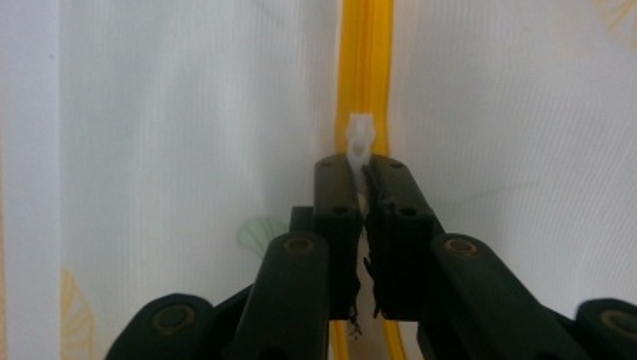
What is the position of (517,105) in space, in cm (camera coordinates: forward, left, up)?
(14.0, -7.5, 2.8)

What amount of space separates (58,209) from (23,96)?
1.41 inches

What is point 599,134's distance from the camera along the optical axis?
0.147 meters

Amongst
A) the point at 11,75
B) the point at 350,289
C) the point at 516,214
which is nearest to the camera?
the point at 350,289

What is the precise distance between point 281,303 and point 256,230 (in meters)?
0.075

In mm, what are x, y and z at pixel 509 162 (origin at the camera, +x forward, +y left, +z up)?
(142, -72, 7)

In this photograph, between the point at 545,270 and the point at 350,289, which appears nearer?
the point at 350,289

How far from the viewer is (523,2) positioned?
0.136 m

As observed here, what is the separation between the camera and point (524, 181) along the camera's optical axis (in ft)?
0.470

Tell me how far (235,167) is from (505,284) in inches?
3.57

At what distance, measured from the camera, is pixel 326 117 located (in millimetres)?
117

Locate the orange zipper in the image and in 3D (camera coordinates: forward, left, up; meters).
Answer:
(364, 51), at (0.110, -0.014, 0.038)

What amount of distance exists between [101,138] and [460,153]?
0.123 metres

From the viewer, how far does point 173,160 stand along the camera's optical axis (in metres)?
0.123

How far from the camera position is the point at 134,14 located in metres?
0.116

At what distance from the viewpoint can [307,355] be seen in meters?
0.049

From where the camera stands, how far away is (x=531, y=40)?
0.138 metres

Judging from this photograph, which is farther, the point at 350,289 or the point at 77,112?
the point at 77,112
